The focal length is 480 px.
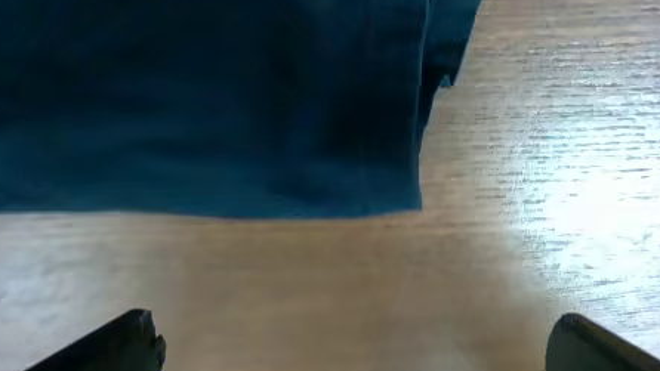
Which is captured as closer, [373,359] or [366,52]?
[366,52]

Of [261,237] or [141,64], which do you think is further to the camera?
[261,237]

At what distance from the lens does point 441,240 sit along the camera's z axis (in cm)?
15.6

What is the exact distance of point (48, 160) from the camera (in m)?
0.14

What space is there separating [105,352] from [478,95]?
0.11 metres

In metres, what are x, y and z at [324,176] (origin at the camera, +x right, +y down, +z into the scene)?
(-0.001, -0.003, 0.141)

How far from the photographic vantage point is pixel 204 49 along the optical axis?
128 millimetres

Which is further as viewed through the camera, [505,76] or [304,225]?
[304,225]

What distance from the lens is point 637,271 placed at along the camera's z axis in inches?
6.26

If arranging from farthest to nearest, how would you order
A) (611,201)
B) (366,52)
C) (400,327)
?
(400,327) → (611,201) → (366,52)

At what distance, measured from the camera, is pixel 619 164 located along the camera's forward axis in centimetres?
14.2

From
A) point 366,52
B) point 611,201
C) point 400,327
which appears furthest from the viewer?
point 400,327

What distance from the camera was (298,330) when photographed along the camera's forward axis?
0.576ft

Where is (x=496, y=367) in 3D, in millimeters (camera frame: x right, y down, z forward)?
(63, 68, 181)

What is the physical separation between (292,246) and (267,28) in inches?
2.77

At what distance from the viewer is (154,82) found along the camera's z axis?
13.1cm

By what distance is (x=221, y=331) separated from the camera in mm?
177

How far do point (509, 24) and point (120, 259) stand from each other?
0.465 ft

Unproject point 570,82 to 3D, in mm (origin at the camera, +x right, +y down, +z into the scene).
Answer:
(68, -29, 131)

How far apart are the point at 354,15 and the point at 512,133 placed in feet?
0.19

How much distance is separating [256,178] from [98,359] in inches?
2.89

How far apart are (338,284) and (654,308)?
0.369 ft

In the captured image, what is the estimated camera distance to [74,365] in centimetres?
7.2
